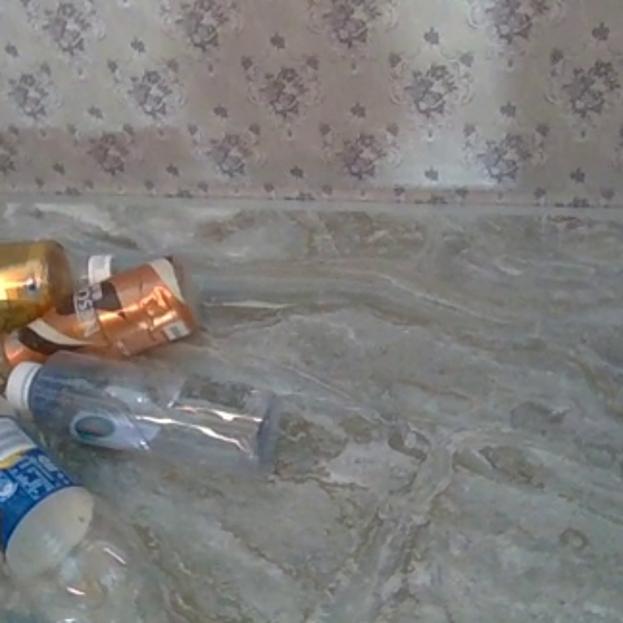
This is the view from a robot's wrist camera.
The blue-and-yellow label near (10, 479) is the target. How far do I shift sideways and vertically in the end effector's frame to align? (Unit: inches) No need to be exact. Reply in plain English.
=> The in-plane displacement from the gripper axis to the blue-and-yellow label near (10, 479) amounts to 5 inches to the left and 10 inches down.
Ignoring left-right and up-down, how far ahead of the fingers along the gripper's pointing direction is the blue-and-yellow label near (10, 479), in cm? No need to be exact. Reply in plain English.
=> Along the gripper's pointing direction, the blue-and-yellow label near (10, 479) lies ahead of the fingertips by 25 centimeters.
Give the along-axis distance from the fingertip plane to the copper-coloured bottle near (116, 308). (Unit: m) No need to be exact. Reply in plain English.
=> For the fingertips to be even with the copper-coloured bottle near (116, 308), the arm must advance 0.36 meters.
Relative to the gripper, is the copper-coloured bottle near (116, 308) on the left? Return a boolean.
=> true
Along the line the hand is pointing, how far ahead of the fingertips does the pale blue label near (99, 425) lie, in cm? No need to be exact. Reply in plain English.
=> The axial distance from the jaws to the pale blue label near (99, 425) is 30 centimeters.
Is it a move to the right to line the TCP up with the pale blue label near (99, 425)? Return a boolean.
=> false
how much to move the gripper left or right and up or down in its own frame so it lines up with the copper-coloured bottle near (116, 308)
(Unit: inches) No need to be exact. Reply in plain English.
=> To center the copper-coloured bottle near (116, 308) on the tool axis, the gripper moves 4 inches to the left and 8 inches down.
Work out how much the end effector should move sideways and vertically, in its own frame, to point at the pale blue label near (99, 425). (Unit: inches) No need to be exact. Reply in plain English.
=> The alignment correction needed for the pale blue label near (99, 425) in the tool frame is 4 inches to the left and 10 inches down.
